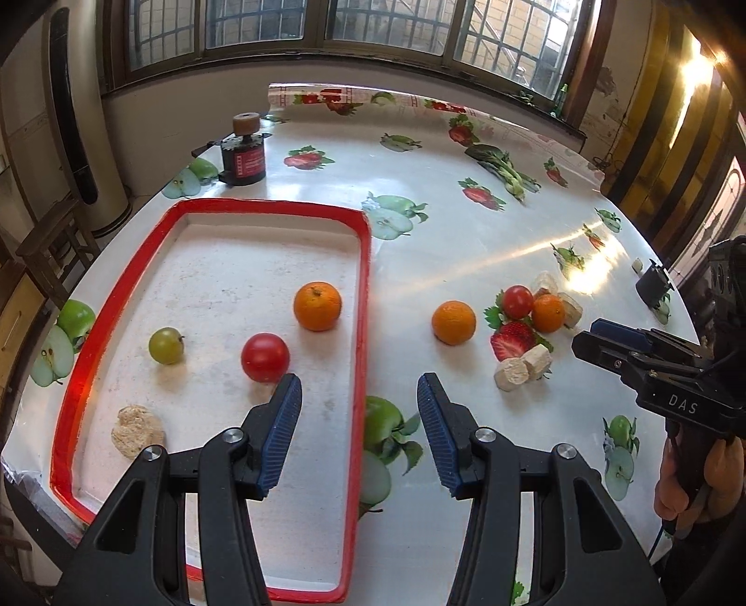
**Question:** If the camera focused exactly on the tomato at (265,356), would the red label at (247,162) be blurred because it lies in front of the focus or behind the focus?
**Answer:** Behind the focus

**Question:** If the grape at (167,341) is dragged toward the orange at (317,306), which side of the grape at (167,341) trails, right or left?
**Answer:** Left

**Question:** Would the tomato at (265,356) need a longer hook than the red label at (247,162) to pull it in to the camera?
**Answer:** No

